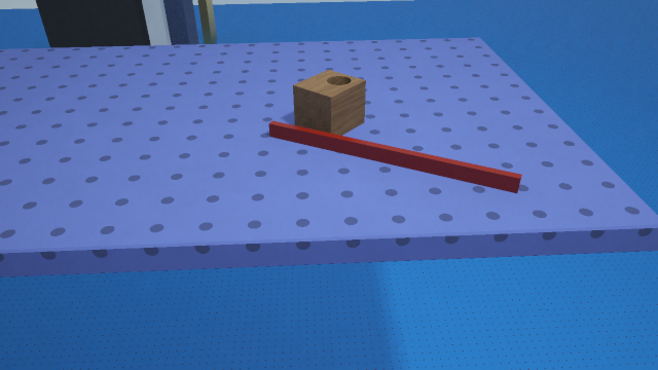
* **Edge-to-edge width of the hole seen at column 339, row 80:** 28 millimeters
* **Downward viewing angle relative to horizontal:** 33°
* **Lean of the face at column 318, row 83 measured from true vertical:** 90°
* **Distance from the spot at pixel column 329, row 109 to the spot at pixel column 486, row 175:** 179 millimeters
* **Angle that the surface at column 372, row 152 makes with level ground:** 89°
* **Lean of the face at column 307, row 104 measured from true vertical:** 0°
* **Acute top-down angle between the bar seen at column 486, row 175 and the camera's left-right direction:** 26°
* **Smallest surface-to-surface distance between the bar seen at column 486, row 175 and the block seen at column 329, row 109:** 10 millimeters
